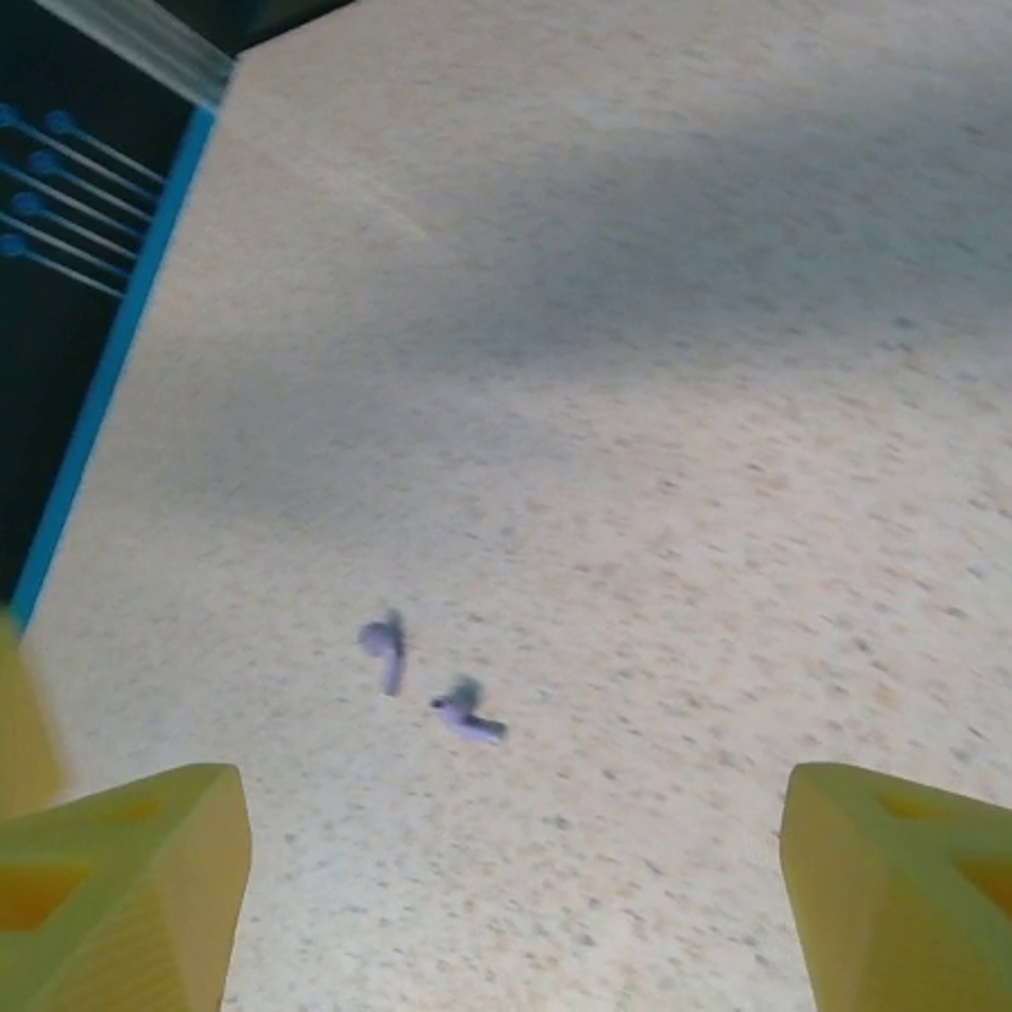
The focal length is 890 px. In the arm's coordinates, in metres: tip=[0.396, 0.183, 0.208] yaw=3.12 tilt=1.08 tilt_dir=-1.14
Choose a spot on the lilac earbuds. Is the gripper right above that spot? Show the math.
Lilac earbuds: at (387, 644)
Going straight down, the gripper lands at: (988, 863)
Gap right in the image ≈ -0.223 m
Gap up in the image ≈ 0.096 m
Image right, in the arm's axes = (cos(yaw), sin(yaw)) = (cos(3.12), sin(3.12)) = (-1.000, 0.022)
Image up, in the arm's axes = (-sin(yaw), cos(yaw)) = (-0.022, -1.000)
Move = gap right * image right + gap up * image up = -0.223 * (-1.000, 0.022) + 0.096 * (-0.022, -1.000) = (0.221, -0.101) m
Target = tip + move = (0.396, 0.183) + (0.221, -0.101) = (0.617, 0.082) m
Length of the move = sqrt(0.221^2 + (-0.101)^2) = 0.243 m
Lined up (within 0.02 m)? 0.243 >= 0.02, so no
